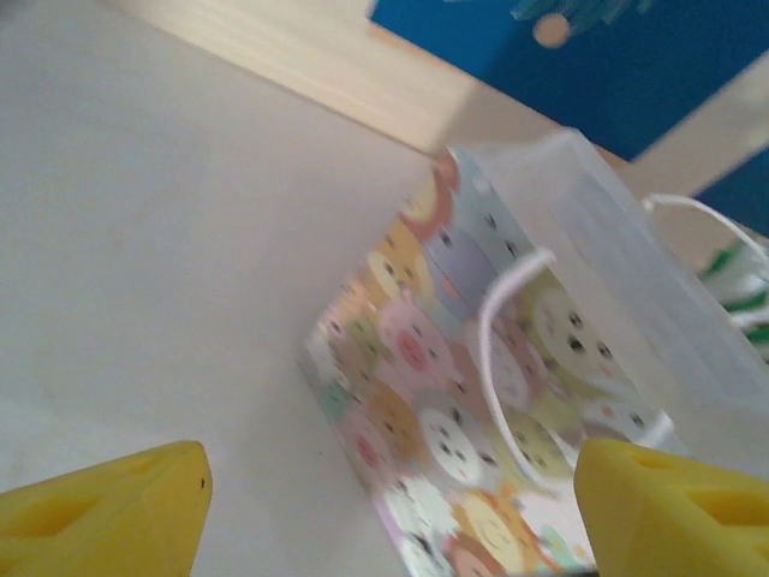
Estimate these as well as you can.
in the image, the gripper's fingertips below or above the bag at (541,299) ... Below
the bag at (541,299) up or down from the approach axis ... Down
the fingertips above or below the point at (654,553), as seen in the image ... Above
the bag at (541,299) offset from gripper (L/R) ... Right: 6.6cm
